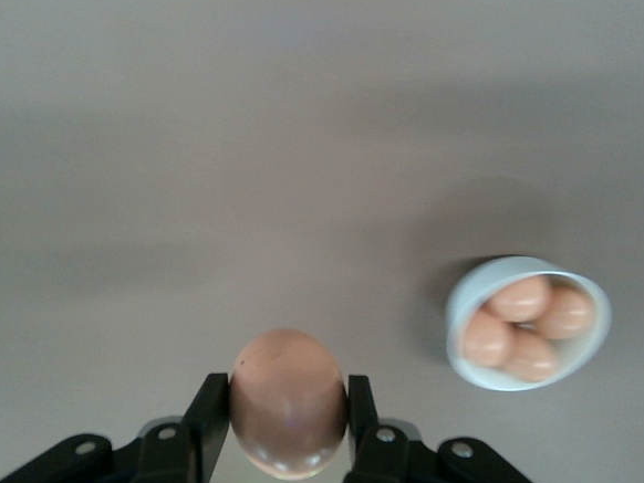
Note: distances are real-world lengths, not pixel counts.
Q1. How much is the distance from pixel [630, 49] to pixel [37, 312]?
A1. approx 19.4 in

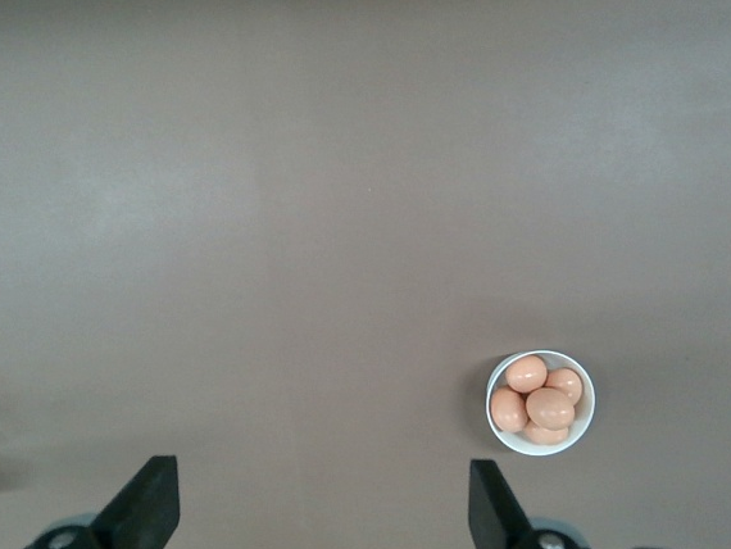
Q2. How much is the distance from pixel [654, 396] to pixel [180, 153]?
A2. approx 24.3 in

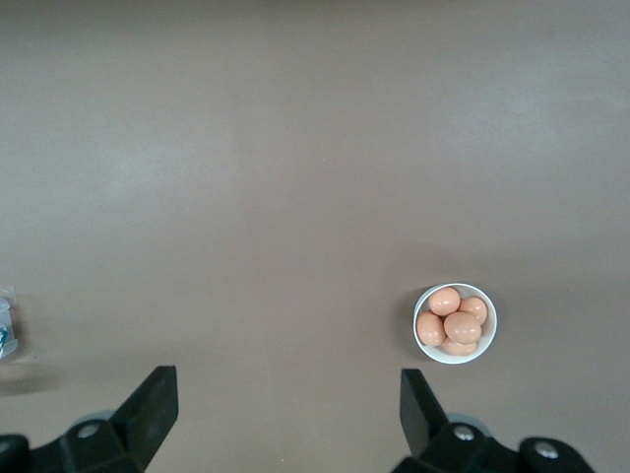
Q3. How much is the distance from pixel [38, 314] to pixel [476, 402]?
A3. approx 27.6 in

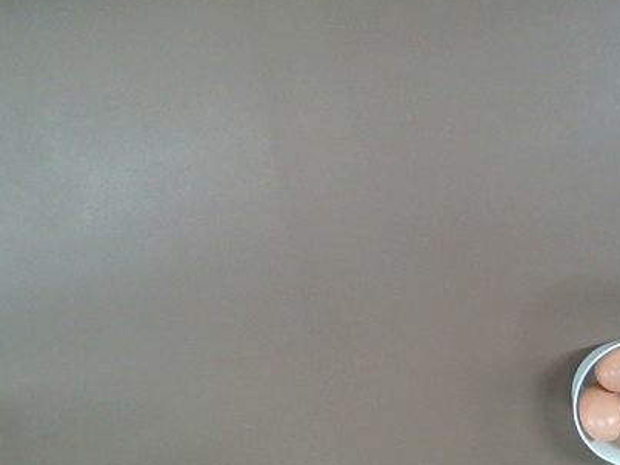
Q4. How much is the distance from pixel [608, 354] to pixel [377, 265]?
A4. approx 8.7 in

